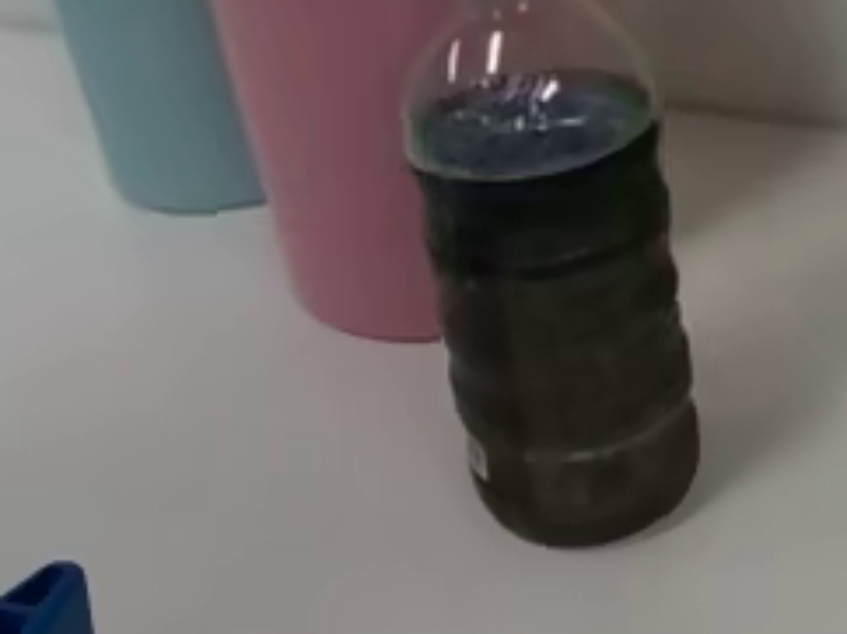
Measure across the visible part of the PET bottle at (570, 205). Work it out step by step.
Real size ≈ 6.5 cm
Edges: (424, 234), (668, 186)
Apparent size = √((668 - 424)² + (234 - 186)²) = 249 px
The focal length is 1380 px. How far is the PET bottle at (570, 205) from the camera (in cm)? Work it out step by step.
Distance = focal length × real size / apparent size = 1380 × 6.5 / 249 = 36.0 cm
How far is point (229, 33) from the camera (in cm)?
48.0
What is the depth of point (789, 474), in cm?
40.9
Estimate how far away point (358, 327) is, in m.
0.510
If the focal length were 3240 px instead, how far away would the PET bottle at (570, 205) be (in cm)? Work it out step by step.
Distance = focal length × real size / apparent size = 3240 × 6.5 / 249 = 84.6 cm
